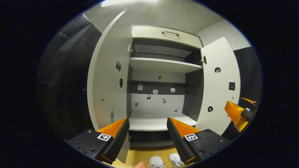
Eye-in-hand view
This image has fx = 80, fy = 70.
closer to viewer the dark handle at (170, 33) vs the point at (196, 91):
dark handle at (170, 33)
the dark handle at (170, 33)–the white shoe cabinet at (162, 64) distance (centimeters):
25.5
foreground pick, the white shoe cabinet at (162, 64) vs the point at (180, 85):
white shoe cabinet at (162, 64)
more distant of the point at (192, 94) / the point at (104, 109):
point at (192, 94)
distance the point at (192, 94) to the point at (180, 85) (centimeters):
15.3
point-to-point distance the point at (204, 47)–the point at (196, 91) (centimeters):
34.3
